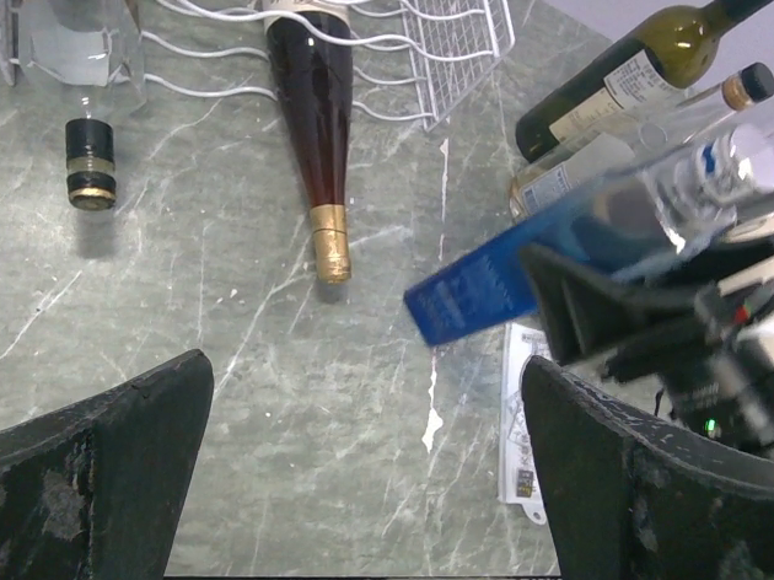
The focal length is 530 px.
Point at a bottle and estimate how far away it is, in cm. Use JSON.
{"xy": [659, 60], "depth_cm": 46.6}
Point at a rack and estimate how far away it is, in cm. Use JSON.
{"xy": [456, 37], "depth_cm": 51.8}
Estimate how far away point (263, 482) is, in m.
0.407
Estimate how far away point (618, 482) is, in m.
0.087
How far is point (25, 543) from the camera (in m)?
0.073
